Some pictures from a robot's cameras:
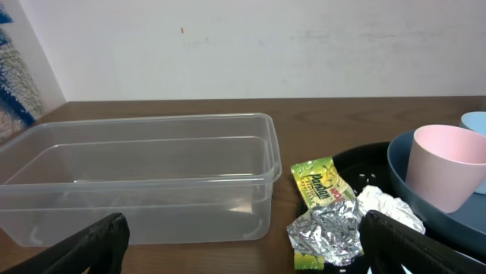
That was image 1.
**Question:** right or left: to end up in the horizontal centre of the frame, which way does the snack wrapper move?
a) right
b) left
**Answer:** b

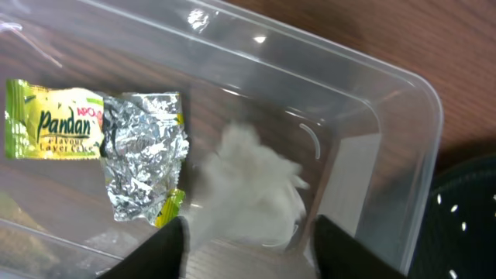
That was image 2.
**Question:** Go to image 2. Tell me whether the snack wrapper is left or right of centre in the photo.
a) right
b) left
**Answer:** b

